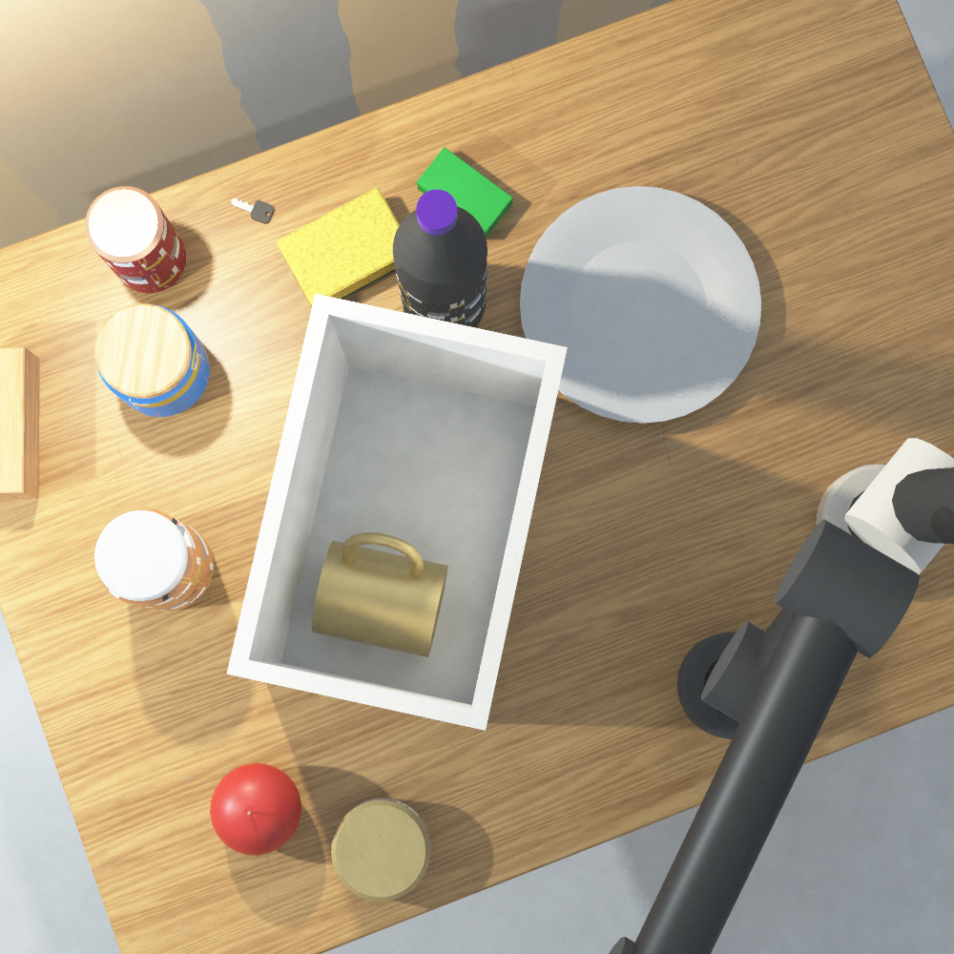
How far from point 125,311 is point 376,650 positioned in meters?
0.37

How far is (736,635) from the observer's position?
1308mm

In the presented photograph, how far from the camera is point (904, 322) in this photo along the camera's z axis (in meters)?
1.53

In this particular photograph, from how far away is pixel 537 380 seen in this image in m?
1.39

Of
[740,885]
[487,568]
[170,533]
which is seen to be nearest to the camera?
[740,885]

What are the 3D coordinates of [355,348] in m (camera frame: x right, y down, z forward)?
(-0.103, -0.109, 1.428)

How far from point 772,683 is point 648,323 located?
17.03 inches

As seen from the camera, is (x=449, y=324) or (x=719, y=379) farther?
(x=719, y=379)

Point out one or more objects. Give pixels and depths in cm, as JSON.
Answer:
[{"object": "block", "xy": [466, 189], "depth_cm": 152.1}, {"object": "plate", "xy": [642, 302], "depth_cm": 152.9}]

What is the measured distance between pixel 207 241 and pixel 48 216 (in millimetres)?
331

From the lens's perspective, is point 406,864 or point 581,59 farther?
point 581,59

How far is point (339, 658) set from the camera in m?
1.49

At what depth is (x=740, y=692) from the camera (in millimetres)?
1264

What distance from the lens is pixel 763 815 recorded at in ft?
3.99

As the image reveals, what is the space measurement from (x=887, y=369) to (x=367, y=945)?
100.7 cm

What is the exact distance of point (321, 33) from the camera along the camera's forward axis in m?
1.59

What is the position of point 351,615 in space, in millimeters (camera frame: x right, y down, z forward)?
(-106, 117, 1420)

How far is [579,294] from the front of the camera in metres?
1.53
